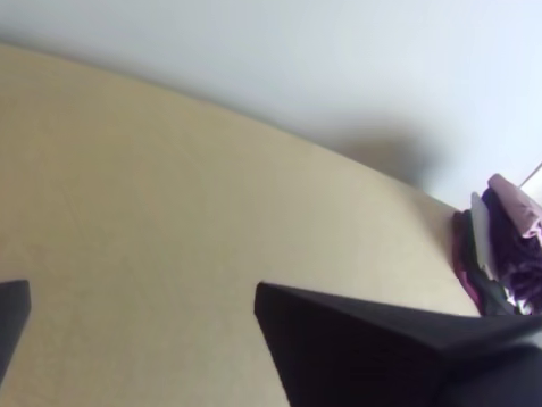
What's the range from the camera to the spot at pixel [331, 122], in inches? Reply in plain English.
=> The range from the camera to the spot at pixel [331, 122] is 30.7 in.
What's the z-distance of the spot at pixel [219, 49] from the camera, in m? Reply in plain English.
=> Measured from the camera, the spot at pixel [219, 49] is 0.601 m away.
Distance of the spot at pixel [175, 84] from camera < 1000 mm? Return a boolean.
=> True
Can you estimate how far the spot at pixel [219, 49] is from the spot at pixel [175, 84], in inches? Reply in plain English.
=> The spot at pixel [175, 84] and the spot at pixel [219, 49] sit about 4.1 in from each other.
